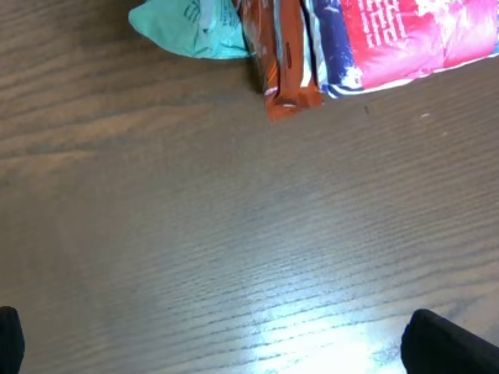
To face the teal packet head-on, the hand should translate 1.2 cm to the left and 6.0 cm up.
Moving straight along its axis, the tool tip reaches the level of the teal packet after 17.3 cm.
